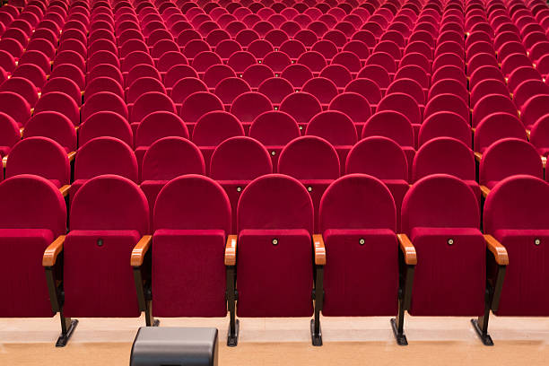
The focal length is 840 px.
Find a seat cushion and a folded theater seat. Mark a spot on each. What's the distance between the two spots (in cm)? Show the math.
Seat cushion: at (188, 273), depth ~ 456.5 cm
Folded theater seat: at (448, 257), depth ~ 456.0 cm
Offset across the image ~ 141.0 cm
Depth offset = 456.5 - 456.0 = 0.5 cm
Distance = sqrt(offset across the image**2 + depth offset**2) = sqrt(141.0**2 + 0.5**2) = 141.0 cm
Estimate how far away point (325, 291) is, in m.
4.60
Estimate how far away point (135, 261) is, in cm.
440.3
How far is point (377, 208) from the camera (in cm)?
471.6
